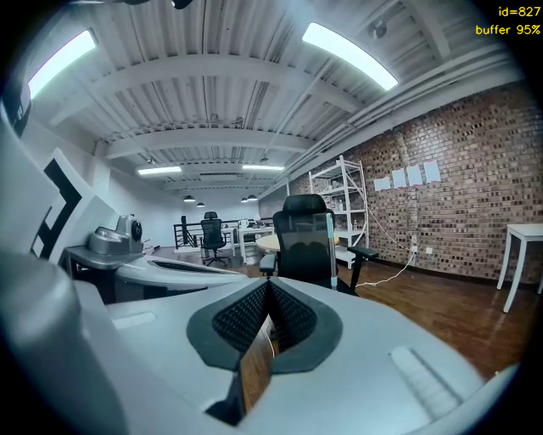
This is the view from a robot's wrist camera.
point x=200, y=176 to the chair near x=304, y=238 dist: 4.8 meters
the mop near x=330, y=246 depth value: 0.5 meters
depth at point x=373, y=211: 2.1 meters
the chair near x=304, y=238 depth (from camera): 1.0 meters
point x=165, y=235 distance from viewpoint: 4.7 meters
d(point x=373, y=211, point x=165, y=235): 7.2 meters
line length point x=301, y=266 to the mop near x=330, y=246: 0.5 meters
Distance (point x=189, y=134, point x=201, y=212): 3.8 meters
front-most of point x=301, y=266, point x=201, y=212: point x=301, y=266
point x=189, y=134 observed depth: 2.1 meters
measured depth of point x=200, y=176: 4.4 meters
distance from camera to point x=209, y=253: 3.7 meters
